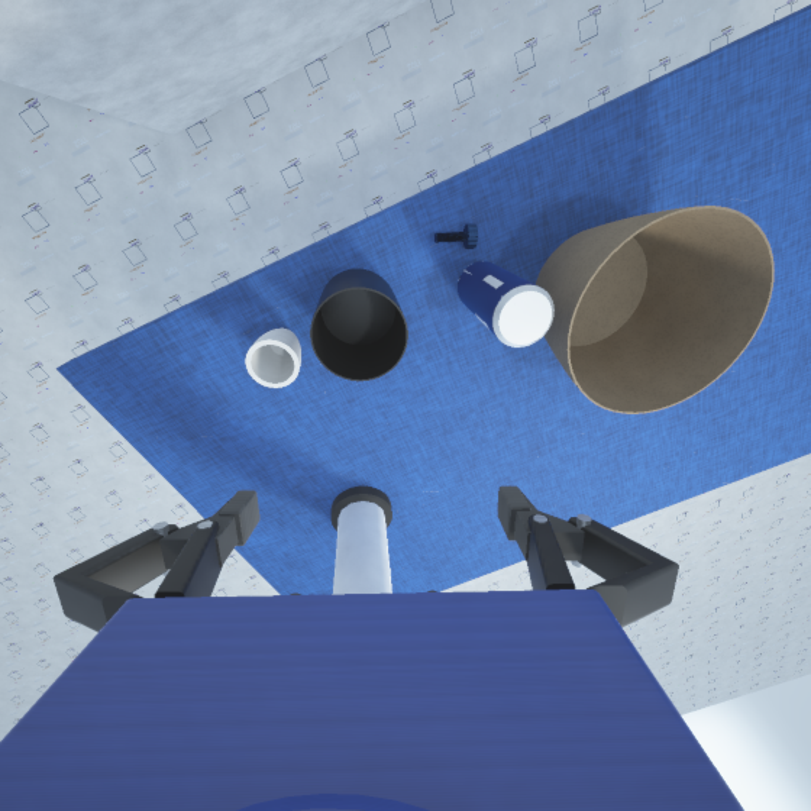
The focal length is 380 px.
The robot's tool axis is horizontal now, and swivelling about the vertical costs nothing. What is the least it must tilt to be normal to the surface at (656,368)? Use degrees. 10
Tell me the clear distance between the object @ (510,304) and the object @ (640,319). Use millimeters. 16
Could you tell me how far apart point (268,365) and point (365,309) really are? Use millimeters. 123
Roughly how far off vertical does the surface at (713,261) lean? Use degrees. 10
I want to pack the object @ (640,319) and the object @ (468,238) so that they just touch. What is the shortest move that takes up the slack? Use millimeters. 81
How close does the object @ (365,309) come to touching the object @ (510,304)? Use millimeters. 69
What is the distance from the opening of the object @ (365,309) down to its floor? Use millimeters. 94
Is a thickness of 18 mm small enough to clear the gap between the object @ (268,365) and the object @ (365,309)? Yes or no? Yes.
